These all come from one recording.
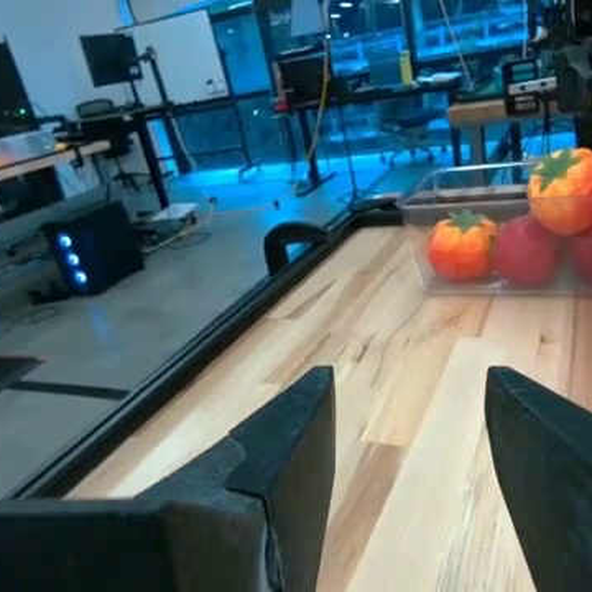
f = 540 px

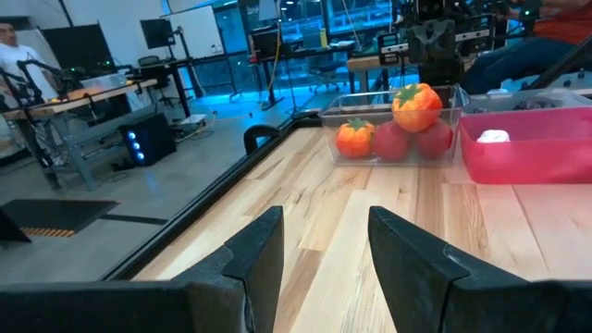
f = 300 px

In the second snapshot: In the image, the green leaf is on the right.
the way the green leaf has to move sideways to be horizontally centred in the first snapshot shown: left.
